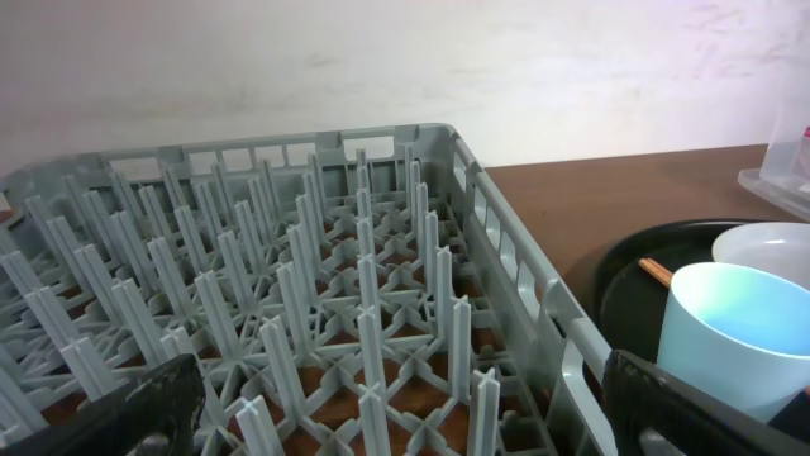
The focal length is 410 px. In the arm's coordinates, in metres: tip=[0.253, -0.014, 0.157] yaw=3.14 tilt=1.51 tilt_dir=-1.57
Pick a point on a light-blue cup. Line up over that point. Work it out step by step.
Light-blue cup: at (738, 304)
Spot straight below the gripper: below the picture
Gap right in the picture: about 0.205 m
Gap up in the picture: about 0.132 m
Picture right, in the arm's axes = (cos(yaw), sin(yaw)) = (cos(3.14), sin(3.14)) = (-1.000, 0.002)
Picture up, in the arm's axes = (-sin(yaw), cos(yaw)) = (-0.002, -1.000)
Move = gap right * picture right + gap up * picture up = 0.205 * (-1.000, 0.002) + 0.132 * (-0.002, -1.000) = (-0.205, -0.132) m
Target = tip + move = (0.253, -0.014) + (-0.205, -0.132) = (0.048, -0.146) m
Length of the move = sqrt((-0.205)^2 + (-0.132)^2) = 0.244 m
Lined up to begin with (within 0.02 m)? 0.244 >= 0.02, so no
